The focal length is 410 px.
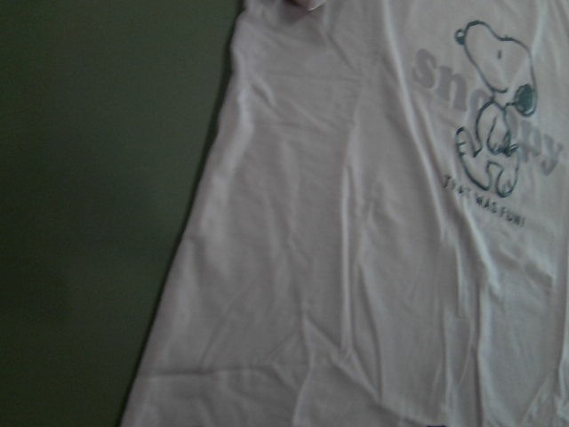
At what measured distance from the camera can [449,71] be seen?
0.361 m

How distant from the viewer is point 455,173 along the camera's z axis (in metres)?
0.353

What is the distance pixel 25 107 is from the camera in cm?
21.1

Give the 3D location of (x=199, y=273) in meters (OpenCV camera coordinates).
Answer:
(-0.051, 0.034, 0.245)

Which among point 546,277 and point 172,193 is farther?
point 546,277

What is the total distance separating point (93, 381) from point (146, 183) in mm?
108

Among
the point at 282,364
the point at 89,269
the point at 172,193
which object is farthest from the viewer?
the point at 282,364

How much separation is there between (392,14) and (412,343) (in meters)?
0.262

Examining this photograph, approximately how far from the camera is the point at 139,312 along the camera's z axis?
228 mm

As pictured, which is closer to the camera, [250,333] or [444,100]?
[250,333]

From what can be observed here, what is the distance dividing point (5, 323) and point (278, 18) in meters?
0.245

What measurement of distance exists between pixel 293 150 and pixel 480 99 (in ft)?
0.677

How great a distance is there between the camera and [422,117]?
341 mm

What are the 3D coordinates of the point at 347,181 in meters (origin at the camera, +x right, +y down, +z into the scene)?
(0.045, -0.025, 0.300)

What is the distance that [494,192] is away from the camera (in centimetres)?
37.4

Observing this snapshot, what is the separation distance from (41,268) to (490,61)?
1.323 ft

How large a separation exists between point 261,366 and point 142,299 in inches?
3.36

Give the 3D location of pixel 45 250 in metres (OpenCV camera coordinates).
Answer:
(-0.122, 0.018, 0.210)

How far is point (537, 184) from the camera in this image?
40.6 cm

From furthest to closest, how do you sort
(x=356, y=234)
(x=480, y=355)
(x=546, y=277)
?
1. (x=546, y=277)
2. (x=480, y=355)
3. (x=356, y=234)

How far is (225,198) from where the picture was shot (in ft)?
0.841

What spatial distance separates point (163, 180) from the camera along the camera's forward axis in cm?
24.0

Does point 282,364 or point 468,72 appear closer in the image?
point 282,364
